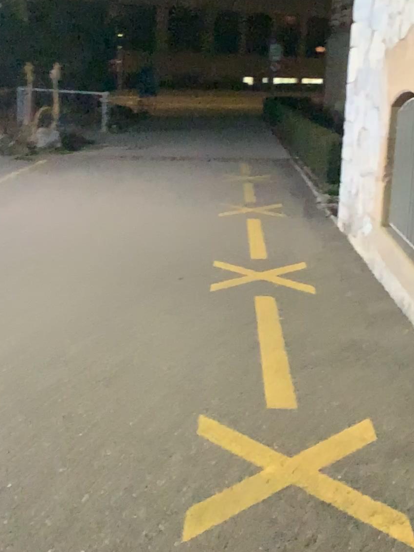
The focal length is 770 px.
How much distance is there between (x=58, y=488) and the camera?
119 inches

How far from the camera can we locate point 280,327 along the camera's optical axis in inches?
191

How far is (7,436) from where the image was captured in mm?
3421

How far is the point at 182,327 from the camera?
16.0 feet

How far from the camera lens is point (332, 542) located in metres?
2.67

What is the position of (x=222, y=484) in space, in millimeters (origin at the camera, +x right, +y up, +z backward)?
(60, -787, -3034)

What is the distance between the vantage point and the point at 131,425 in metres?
3.54

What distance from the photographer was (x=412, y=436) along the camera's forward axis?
343cm

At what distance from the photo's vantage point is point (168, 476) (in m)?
3.09

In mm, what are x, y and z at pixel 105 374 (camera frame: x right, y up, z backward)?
(-528, -511, -4120)

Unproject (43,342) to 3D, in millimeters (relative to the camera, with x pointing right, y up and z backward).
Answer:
(-952, -380, -4585)

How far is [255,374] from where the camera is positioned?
163 inches
